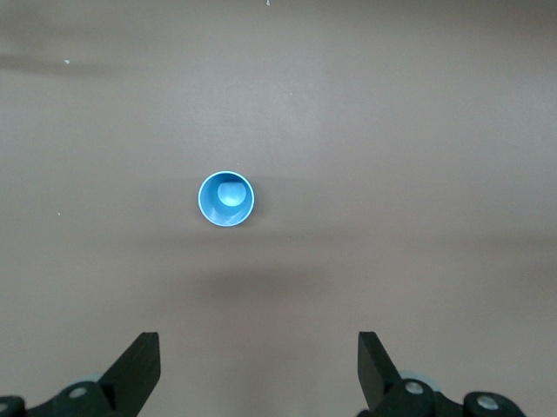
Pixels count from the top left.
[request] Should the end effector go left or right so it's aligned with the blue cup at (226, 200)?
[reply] left
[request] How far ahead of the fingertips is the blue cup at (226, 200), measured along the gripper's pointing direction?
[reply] 41.9 centimeters
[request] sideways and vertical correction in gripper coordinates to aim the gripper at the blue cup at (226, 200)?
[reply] 8.4 centimeters to the left, 4.6 centimeters up
